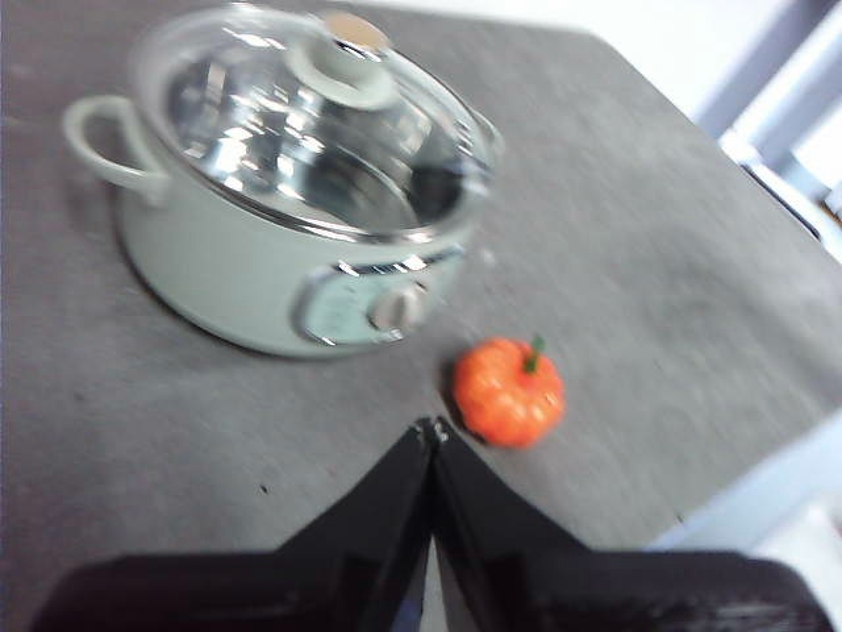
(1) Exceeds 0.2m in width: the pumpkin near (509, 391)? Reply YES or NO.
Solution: NO.
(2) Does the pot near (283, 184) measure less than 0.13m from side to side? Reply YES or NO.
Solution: NO.
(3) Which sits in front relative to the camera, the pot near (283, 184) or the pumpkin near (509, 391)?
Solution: The pumpkin.
